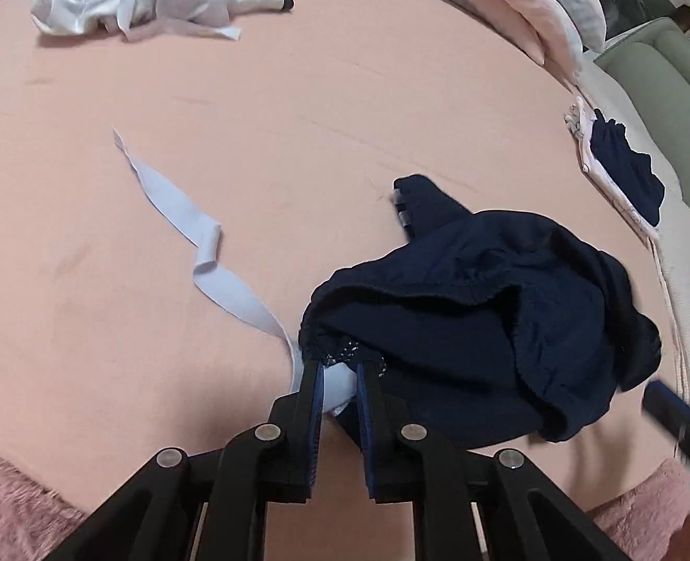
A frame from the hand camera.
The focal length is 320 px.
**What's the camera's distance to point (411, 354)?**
133 mm.

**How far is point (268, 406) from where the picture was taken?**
135 mm.

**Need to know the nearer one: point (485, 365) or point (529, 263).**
Point (485, 365).

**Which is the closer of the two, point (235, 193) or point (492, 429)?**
Point (492, 429).

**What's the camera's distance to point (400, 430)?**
75 mm.

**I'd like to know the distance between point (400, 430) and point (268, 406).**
80 mm.

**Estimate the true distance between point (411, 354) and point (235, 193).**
121 mm.

